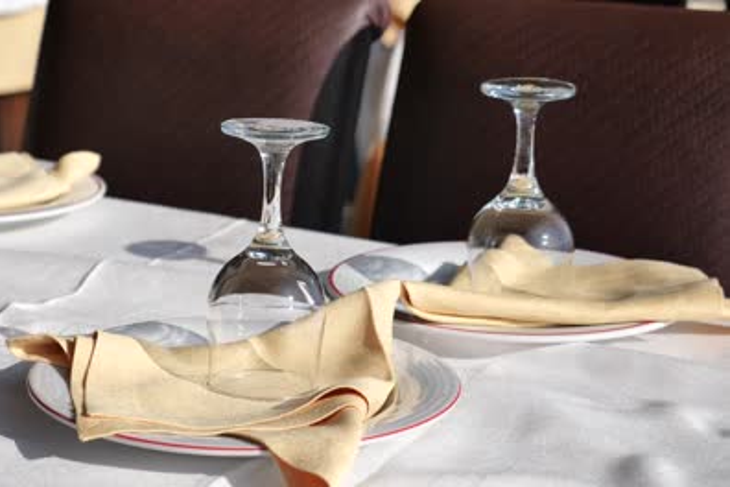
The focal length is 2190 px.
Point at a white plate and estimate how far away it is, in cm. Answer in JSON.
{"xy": [399, 419], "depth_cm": 122.3}
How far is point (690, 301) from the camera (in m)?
1.442
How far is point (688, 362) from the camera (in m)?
1.401
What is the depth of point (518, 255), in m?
1.541
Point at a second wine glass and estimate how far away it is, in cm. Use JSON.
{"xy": [264, 277], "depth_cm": 134.3}
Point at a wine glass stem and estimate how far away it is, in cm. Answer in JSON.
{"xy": [271, 200], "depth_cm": 131.9}
